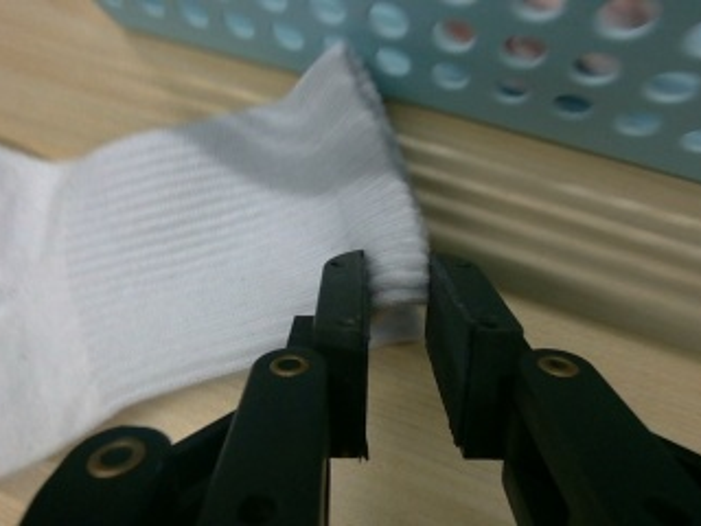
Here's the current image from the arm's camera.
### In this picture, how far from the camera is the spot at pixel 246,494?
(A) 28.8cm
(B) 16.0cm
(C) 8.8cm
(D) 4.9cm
D

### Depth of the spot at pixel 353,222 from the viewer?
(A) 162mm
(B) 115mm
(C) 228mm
B

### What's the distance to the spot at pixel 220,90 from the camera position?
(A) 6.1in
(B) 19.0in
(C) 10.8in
A

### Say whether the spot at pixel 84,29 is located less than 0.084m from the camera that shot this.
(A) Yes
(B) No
B

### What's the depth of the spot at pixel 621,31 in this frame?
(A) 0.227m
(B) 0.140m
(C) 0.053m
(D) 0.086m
D

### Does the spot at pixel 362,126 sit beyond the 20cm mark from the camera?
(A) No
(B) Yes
A

